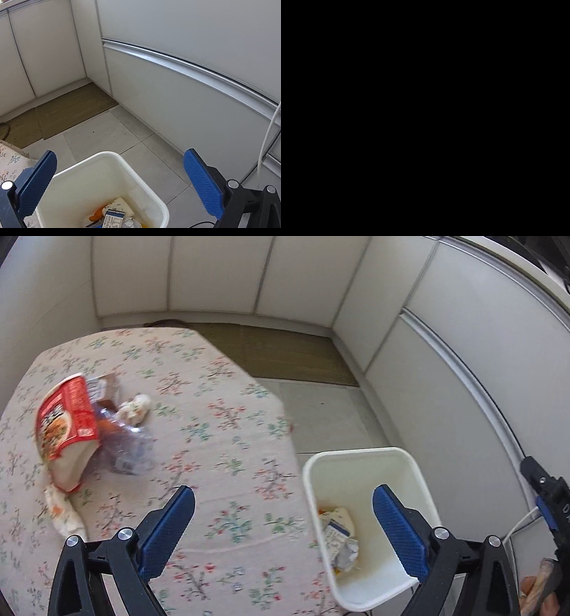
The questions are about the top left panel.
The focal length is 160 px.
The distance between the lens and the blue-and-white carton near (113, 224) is 14.5 inches.
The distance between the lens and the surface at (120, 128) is 30.9 inches.
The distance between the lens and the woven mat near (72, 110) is 36.0 inches.
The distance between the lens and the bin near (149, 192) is 10.7 inches.
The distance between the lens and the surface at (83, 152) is 26.4 inches.
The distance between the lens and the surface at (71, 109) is 36.4 inches.
